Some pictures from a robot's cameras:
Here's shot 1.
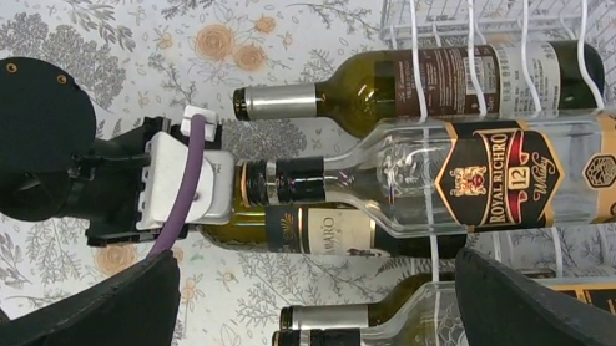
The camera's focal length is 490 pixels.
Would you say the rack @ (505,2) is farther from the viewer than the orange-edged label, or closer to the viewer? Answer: Farther
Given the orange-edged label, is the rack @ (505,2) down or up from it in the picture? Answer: Up
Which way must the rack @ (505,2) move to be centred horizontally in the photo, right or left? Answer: Left
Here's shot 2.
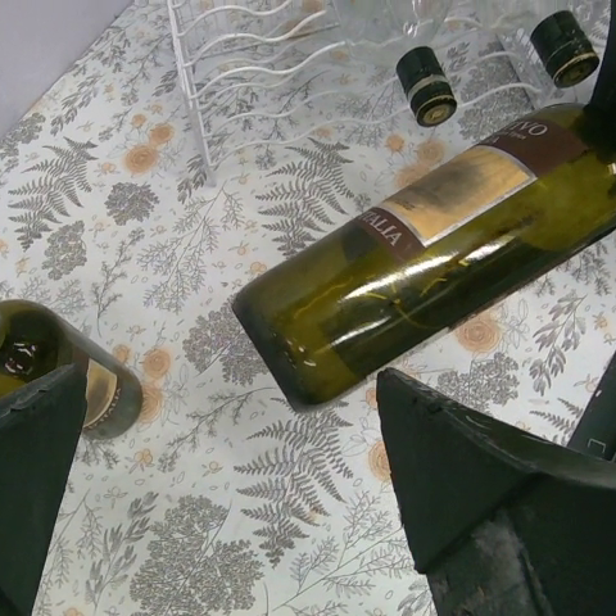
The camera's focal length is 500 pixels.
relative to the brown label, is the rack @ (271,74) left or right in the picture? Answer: Left
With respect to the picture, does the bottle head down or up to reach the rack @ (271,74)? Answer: Up
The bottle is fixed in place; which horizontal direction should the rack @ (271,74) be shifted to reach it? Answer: Right
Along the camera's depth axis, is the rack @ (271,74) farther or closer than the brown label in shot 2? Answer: Farther
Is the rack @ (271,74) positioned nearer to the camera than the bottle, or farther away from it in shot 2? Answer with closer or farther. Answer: Farther
